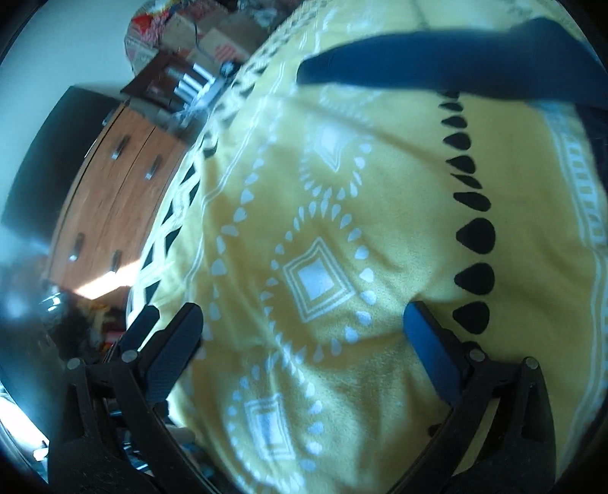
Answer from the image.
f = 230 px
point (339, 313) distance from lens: 112 millimetres.
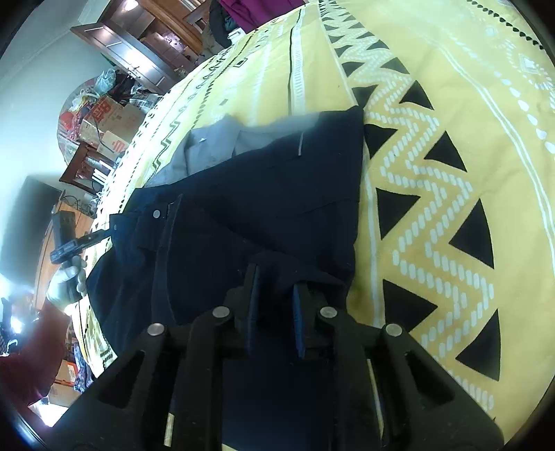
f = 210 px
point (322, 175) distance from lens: 178 millimetres.
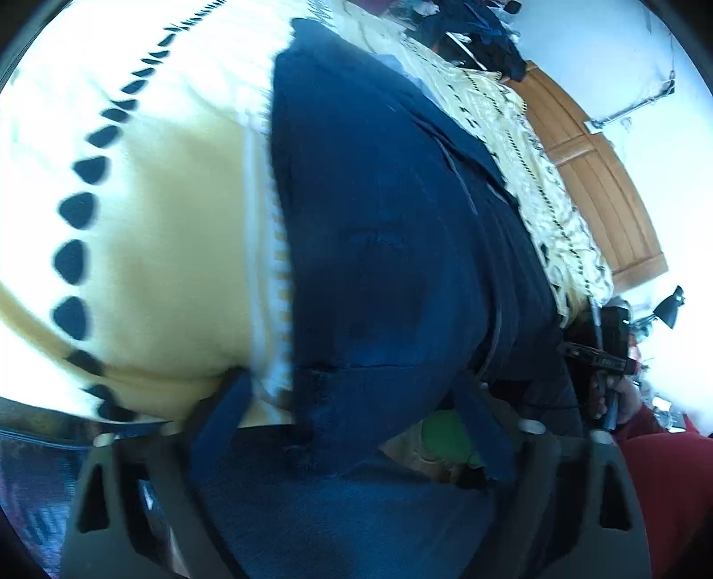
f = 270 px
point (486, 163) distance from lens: 477 millimetres.
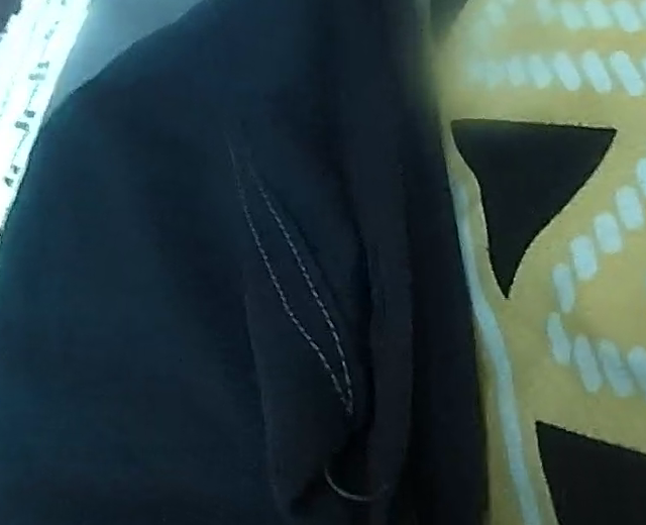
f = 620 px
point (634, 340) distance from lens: 89 millimetres.
